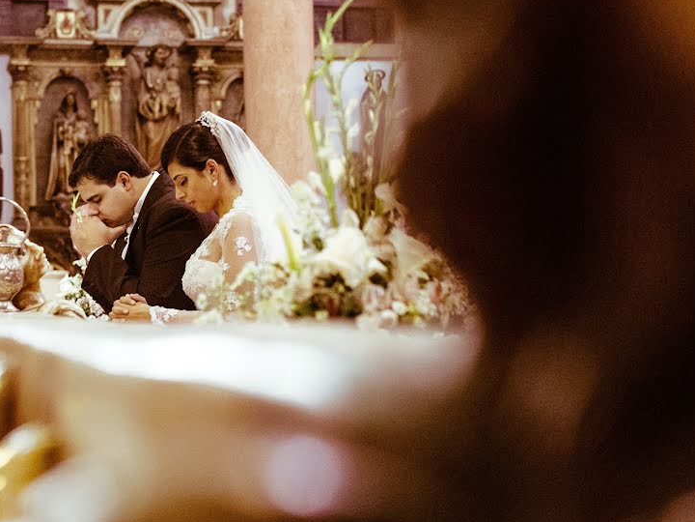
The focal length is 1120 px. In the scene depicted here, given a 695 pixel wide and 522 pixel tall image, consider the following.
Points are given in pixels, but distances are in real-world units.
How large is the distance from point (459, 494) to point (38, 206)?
13.8 metres

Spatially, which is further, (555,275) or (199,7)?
(199,7)

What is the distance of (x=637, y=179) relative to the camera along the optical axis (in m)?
0.70

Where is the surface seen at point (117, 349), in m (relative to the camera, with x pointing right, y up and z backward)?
(-0.24, -0.09, -1.17)

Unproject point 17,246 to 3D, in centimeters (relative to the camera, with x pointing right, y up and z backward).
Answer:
(-113, 5, -386)

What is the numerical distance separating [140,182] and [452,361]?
154 inches

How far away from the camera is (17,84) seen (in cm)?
1409

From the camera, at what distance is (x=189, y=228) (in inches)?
171

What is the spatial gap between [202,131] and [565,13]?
11.8 feet

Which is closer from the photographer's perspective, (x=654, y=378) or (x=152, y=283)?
(x=654, y=378)

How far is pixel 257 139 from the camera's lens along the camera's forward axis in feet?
20.3

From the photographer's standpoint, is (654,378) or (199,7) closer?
(654,378)

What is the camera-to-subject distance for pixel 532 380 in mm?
757

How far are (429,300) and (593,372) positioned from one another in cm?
86

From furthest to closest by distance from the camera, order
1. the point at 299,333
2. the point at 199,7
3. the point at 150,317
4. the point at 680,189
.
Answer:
the point at 199,7 → the point at 150,317 → the point at 299,333 → the point at 680,189

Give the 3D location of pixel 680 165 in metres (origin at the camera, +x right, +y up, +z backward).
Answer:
(0.20, 0.06, -0.68)

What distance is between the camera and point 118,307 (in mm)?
3873

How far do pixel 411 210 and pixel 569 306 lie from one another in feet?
0.43

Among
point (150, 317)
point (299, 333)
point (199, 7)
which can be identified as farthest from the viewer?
point (199, 7)

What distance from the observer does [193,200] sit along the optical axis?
13.9 ft

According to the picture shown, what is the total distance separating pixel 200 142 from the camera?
4.17 meters

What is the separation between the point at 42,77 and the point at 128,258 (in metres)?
10.5

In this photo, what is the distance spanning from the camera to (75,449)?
4.10ft
